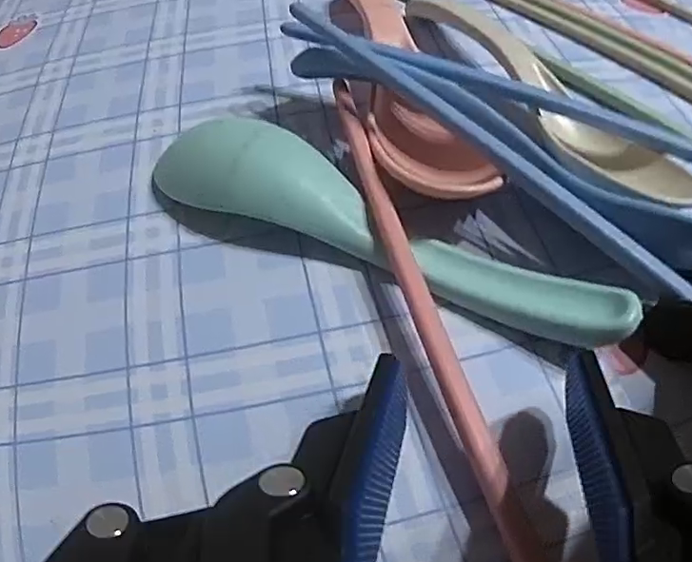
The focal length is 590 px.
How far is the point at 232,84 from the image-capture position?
20.6cm

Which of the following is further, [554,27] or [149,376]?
[554,27]

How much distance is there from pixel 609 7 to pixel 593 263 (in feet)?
0.55

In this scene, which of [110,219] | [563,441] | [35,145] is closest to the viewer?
[563,441]

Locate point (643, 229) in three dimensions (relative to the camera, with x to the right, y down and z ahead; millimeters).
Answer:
(76, -13, 136)

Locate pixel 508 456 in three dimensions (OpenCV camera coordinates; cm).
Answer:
(3.6, 4.1, 12.7)

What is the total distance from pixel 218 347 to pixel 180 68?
122 millimetres

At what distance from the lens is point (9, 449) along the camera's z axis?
129 millimetres

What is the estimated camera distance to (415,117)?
0.16 metres

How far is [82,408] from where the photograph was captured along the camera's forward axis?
13.6 cm

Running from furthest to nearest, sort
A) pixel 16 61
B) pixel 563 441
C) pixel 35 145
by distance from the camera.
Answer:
pixel 16 61, pixel 35 145, pixel 563 441

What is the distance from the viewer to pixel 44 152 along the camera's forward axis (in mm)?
189

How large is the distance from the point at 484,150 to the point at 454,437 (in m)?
0.07

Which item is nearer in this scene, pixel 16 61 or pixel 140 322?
pixel 140 322

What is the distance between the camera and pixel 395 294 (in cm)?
15.3

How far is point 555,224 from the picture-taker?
16.4cm

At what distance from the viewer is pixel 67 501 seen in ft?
0.40

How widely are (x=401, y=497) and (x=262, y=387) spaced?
0.04 metres

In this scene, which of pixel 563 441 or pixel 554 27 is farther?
pixel 554 27

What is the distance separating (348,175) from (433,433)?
83 mm

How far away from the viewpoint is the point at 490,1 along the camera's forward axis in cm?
24.3

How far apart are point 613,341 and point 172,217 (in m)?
0.13

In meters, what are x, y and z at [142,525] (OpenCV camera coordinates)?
(-0.032, 0.036, 0.078)
